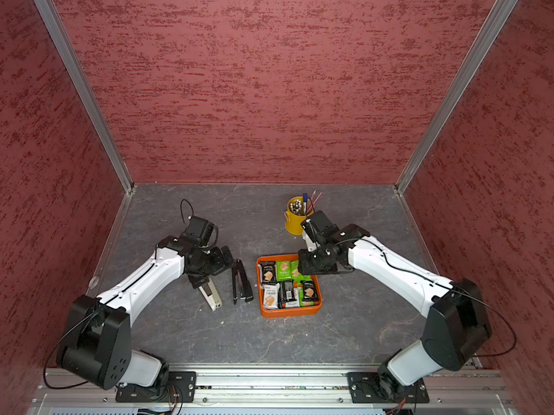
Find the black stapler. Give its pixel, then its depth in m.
(242, 290), 0.908 m
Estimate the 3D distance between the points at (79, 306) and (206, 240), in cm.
32.6
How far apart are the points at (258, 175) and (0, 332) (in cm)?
93.9
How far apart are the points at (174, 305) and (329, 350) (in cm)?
48.4
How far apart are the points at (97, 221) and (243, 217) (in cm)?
53.8
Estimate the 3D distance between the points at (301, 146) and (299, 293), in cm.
56.2
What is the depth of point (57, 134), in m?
0.821
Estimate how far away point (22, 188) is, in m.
0.696
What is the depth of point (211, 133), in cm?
107.2
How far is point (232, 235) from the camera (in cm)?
107.3
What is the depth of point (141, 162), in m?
1.182
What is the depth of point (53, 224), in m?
0.803
